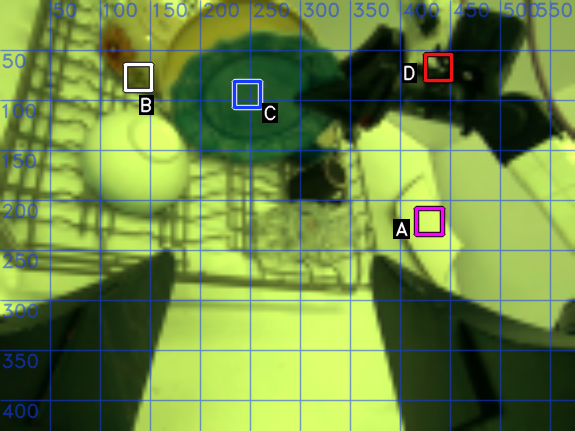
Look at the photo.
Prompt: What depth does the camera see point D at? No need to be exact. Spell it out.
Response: Four hundred thirty-eight millimetres.

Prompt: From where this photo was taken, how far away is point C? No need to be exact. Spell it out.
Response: Four hundred twelve millimetres.

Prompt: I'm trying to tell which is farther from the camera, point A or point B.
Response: Point A.

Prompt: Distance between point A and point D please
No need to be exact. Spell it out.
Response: Four hundred sixty-nine millimetres.

